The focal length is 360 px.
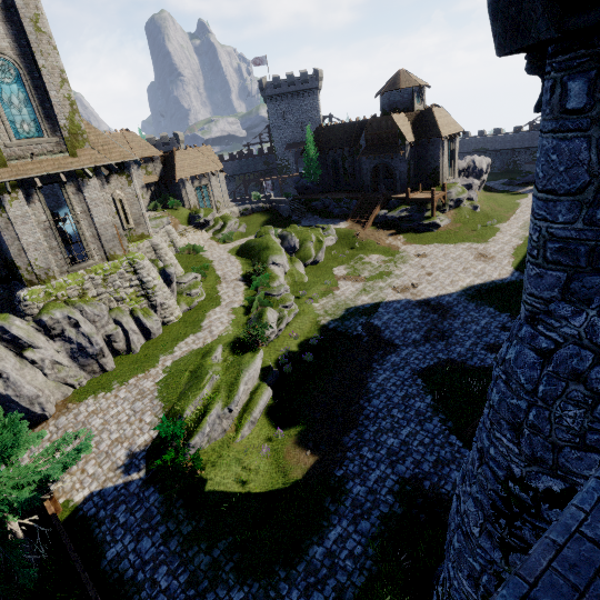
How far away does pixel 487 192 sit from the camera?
53707 mm

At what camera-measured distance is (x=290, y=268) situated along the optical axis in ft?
111

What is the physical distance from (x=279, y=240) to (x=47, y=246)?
21.5 metres

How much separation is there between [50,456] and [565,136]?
16732 millimetres

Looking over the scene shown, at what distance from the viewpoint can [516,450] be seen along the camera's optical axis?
20.9ft

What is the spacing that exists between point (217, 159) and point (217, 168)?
4.66 m

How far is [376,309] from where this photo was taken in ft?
87.5

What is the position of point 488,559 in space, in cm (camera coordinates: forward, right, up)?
(750, 376, -516)

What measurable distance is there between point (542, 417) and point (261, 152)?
7300 centimetres

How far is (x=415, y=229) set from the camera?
132ft

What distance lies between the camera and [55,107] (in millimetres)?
18157

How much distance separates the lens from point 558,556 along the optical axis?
2.56 m

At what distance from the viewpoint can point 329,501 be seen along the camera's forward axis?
1442cm

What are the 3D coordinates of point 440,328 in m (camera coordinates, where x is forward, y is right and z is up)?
(23.73, 9.22, -1.78)

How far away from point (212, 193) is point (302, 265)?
20261 millimetres

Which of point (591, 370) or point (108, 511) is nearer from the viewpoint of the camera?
point (591, 370)

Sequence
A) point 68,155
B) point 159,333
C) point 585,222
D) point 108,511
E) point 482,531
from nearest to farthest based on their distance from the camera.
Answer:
1. point 585,222
2. point 482,531
3. point 108,511
4. point 68,155
5. point 159,333

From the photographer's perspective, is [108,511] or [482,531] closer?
[482,531]

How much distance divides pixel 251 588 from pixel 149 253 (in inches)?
858

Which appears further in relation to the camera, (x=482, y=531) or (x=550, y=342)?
(x=482, y=531)

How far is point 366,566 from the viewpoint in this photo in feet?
40.3

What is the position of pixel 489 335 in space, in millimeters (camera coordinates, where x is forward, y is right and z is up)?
(22551, 11772, -2097)

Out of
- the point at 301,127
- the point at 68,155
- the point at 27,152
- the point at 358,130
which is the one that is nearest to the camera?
the point at 27,152
